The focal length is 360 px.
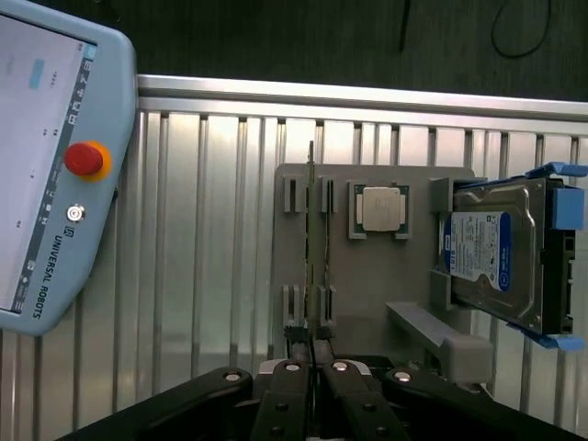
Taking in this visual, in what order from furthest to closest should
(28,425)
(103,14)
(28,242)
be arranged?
(103,14)
(28,425)
(28,242)

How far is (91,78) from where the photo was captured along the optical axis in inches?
13.02

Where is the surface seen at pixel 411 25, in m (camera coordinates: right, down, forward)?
(0.411, -0.696, 1.250)

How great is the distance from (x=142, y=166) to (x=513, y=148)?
1.285ft

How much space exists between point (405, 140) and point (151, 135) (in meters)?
0.26

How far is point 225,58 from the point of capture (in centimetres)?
120.8

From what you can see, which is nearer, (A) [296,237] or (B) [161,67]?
(A) [296,237]

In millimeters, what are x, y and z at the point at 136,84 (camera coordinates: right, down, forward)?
(-151, -135, 345)

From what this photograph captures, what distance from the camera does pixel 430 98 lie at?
38.1cm

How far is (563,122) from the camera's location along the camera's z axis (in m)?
0.39

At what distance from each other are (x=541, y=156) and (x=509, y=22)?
1.21 m

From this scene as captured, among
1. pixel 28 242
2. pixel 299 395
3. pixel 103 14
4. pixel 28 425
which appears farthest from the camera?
pixel 103 14

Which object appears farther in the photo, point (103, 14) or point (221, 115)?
point (103, 14)

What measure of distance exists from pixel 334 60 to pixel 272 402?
1304 mm

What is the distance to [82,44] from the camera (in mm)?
332

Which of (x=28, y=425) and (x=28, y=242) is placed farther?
(x=28, y=425)

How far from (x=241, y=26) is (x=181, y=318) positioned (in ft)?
3.73

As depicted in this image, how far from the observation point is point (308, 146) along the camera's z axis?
37.4 cm

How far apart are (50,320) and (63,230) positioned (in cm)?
8.5

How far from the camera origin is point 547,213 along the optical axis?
0.23 meters

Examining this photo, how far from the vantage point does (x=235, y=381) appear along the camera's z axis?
96 millimetres

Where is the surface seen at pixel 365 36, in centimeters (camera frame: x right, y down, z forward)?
(24.8, -65.0, 123.9)

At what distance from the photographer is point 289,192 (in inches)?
13.70
